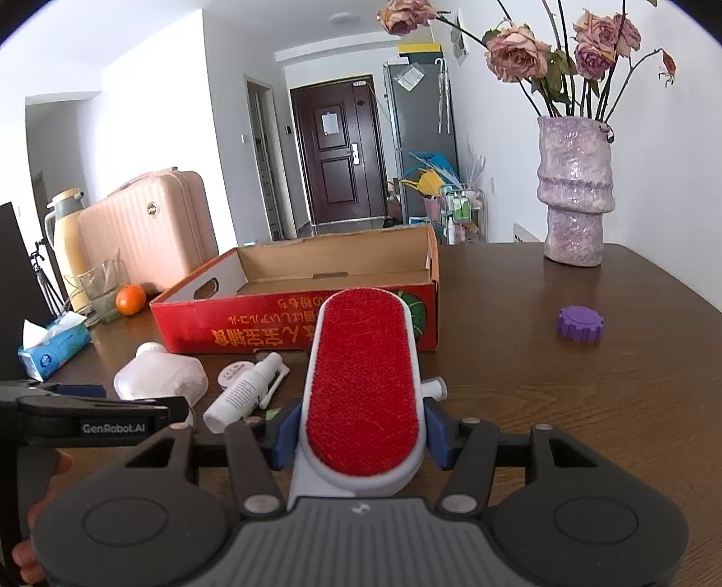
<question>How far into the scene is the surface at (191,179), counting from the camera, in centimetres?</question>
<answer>55.9cm</answer>
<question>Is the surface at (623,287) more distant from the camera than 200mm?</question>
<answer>yes</answer>
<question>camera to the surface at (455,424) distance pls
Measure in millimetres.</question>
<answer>101mm</answer>
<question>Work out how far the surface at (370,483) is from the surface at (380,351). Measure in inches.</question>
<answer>2.5in</answer>
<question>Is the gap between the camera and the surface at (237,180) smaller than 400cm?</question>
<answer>yes</answer>
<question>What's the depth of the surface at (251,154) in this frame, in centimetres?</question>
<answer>301.7cm</answer>
